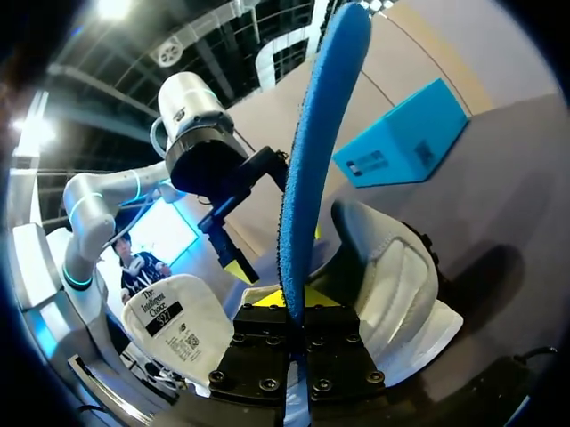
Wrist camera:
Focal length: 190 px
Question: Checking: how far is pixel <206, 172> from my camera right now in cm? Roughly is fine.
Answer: 17

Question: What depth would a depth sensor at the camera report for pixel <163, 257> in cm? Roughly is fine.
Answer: 165

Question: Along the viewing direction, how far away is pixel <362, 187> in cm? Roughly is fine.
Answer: 59

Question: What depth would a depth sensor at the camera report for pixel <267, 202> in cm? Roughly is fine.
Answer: 166

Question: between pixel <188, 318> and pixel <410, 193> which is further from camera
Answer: pixel <410, 193>

